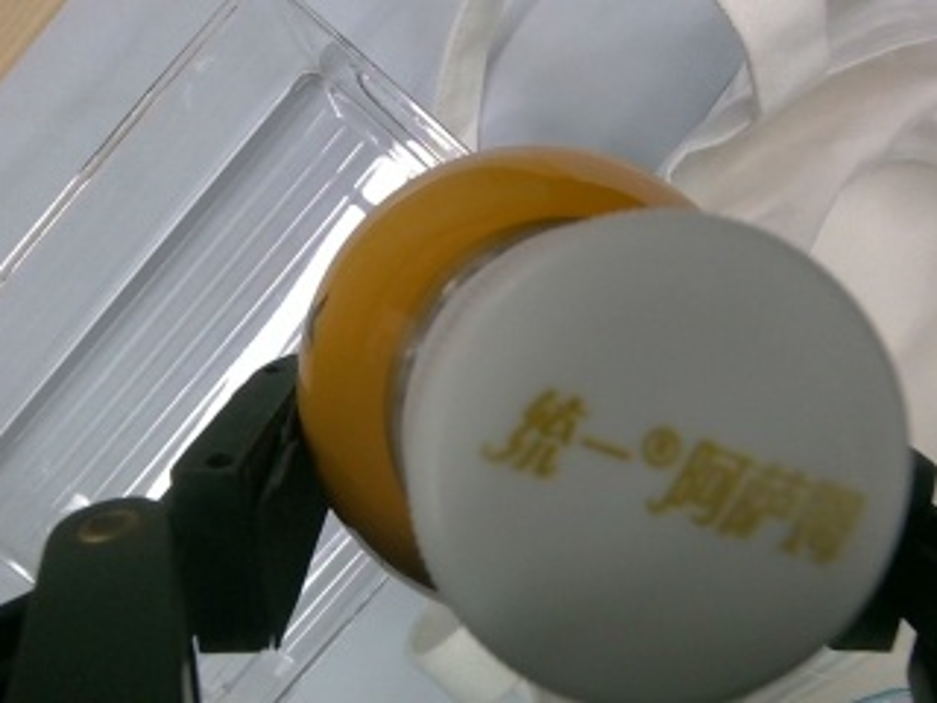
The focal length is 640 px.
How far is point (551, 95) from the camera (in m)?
0.274
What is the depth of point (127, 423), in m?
0.279
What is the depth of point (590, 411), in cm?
5.0
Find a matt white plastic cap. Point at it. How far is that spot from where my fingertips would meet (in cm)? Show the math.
Where the fingertips would meet: pixel (514, 394), depth: about 11.4 cm
Matt white plastic cap: pixel (654, 434), depth: about 5.0 cm
Forward = object depth - fingertip depth = 5.0 - 11.4 = -6.4 cm
Right of the fingertips: about 0.6 cm
Down from the fingertips: about -0.1 cm
Distance = sqrt(forward^2 + right^2 + down^2) = sqrt((-6.4)^2 + 0.6^2 + (-0.1)^2) = 6.4 cm
